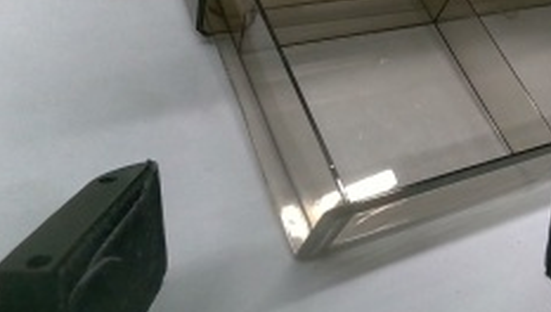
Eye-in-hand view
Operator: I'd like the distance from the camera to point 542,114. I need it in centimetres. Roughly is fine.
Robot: 17 centimetres
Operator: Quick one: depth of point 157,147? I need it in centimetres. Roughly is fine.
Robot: 14 centimetres
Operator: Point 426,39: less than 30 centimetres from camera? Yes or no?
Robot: Yes
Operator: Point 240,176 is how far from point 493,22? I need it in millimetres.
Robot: 120 millimetres
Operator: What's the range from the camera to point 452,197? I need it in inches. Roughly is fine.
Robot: 5 inches
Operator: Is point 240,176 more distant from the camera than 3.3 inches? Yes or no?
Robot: Yes
